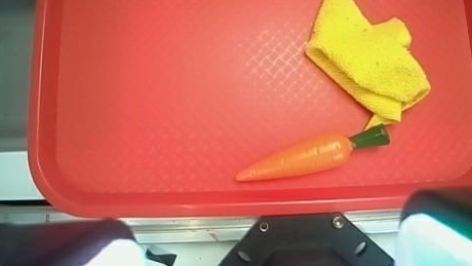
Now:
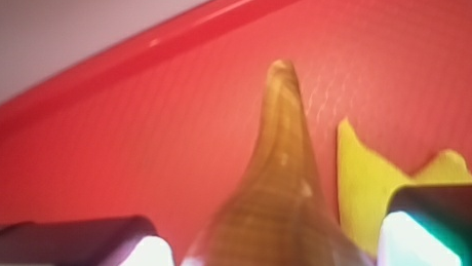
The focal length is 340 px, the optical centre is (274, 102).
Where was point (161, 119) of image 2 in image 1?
out of view
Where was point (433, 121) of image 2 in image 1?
[394, 10]
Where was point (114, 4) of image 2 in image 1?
out of view
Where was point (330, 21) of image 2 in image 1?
out of view
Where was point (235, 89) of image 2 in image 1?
out of view
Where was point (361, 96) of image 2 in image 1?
out of view
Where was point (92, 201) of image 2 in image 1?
out of view
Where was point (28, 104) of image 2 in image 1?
out of view
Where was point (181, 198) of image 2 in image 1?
out of view
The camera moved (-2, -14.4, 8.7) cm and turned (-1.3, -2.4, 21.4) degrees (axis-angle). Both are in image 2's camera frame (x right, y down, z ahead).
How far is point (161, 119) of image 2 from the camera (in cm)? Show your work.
Same point in image 1: out of view, so can't triangulate
Depth by eye ≈ 23.2 cm
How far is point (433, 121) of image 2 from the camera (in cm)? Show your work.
Same point in image 1: (394, 10)
Lens distortion: small
Corrected for the turn = (394, 10) rotated by (1.3, 2.4, -21.4) degrees = (366, -40)
Disparity in y = -40 - 121 = -161 px
Pixels from centre = -40 - 102 = -142 px
Depth = (focal length * move down - pixels from centre * move ahead) / disparity = (340 * (-14.4) - (-142) * 8.7) / (-161) = (-4896 - (-1235.4)) / (-161) = -3660.6 / (-161) = 22.7 cm
